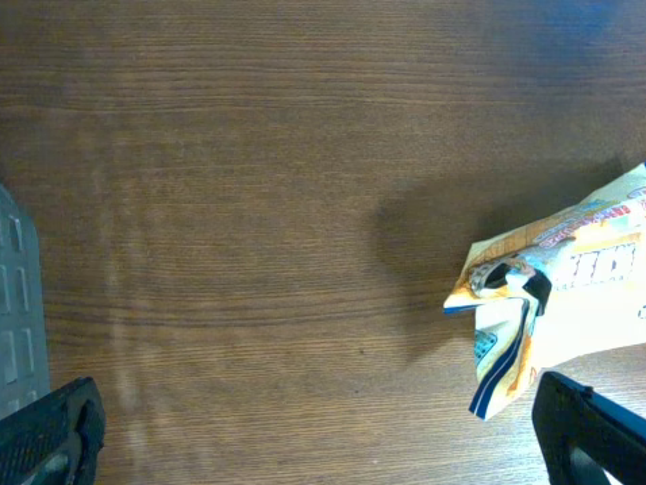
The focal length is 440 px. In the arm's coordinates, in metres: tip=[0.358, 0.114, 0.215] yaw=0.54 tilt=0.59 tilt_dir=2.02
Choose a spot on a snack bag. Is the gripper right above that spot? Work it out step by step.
Snack bag: pixel (580, 284)
Spot straight below the gripper: (299, 331)
Offset right in the picture ≈ 0.188 m
Offset up in the picture ≈ 0.035 m
Picture right, in the arm's axes = (cos(yaw), sin(yaw)) = (cos(0.54), sin(0.54)) = (0.858, 0.514)
Picture up, in the arm's axes = (-sin(yaw), cos(yaw)) = (-0.514, 0.858)
Move = offset right × picture right + offset up × picture up = 0.188 × (0.858, 0.514) + 0.035 × (-0.514, 0.858) = (0.143, 0.127) m
New position = tip + move = (0.358, 0.114) + (0.143, 0.127) = (0.501, 0.241) m
Length of the move = √(0.143² + 0.127²) = 0.191 m
Lined up (within 0.02 m)? 0.191 ≥ 0.02, so no
